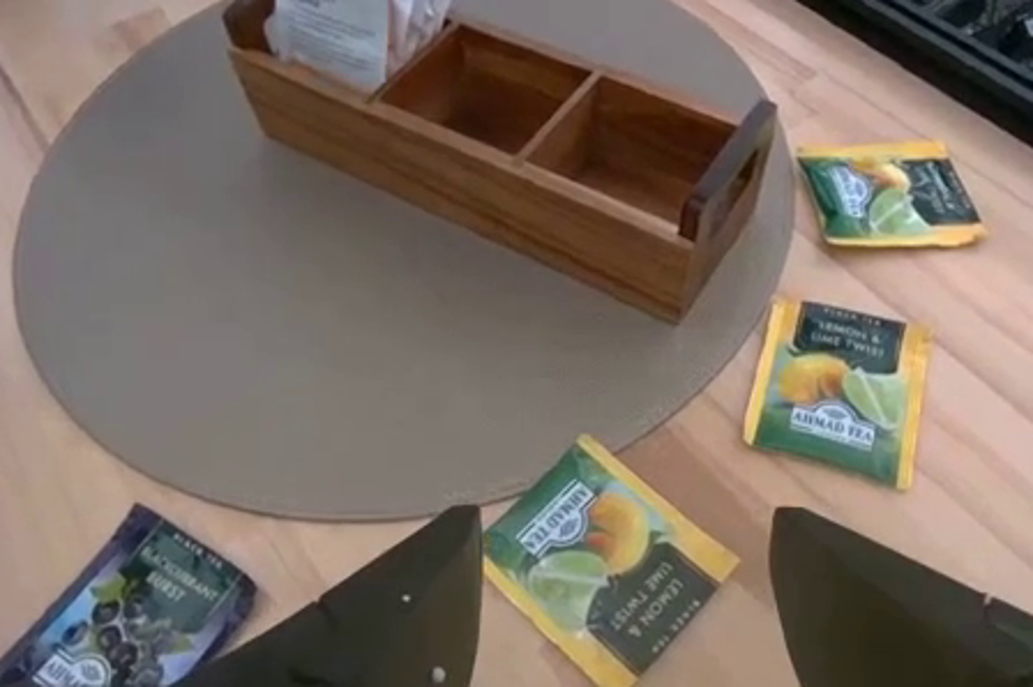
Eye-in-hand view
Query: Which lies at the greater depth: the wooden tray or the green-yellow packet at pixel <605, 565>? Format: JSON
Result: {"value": "wooden tray"}
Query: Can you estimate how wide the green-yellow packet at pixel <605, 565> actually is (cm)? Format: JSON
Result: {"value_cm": 7.5}
